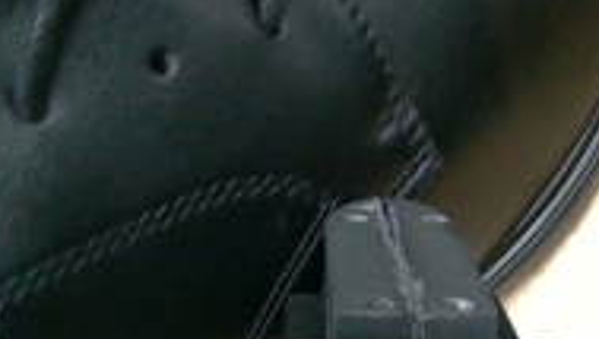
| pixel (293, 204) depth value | 3.7 inches. |
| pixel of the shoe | (182, 112) |
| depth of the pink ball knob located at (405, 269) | Not visible. |
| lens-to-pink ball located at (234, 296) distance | Not visible. |
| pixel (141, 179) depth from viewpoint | 3.8 inches. |
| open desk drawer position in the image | Not in the image. |
